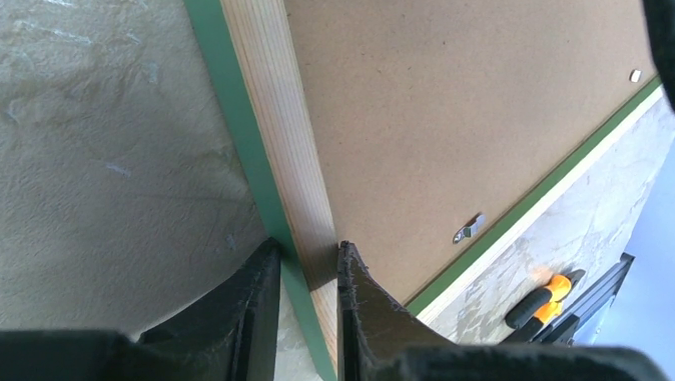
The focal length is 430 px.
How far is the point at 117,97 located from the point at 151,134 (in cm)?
1.2

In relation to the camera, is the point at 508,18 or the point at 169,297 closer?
the point at 169,297

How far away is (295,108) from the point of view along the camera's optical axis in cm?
12.2

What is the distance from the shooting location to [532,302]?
0.373 m

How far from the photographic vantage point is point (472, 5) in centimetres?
16.1

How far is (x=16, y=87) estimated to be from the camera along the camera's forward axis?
8.6 cm

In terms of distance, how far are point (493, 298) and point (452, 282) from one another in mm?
110

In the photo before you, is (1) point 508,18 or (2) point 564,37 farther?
(2) point 564,37

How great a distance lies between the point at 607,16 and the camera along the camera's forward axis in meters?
0.241

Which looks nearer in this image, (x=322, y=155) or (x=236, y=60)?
(x=236, y=60)

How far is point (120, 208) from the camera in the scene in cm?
11.0

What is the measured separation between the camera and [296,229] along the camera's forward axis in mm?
141

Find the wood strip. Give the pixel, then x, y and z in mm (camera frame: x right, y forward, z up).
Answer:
[308, 267], at (-10, 153, -27)

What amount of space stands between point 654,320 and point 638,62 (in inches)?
21.65

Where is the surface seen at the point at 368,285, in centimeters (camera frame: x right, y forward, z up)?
(0.7, 10.4, -2.3)

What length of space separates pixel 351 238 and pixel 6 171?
0.379 ft

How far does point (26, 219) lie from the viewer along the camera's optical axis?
0.317 ft

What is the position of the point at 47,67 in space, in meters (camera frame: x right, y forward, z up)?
(-0.061, 0.088, 0.026)
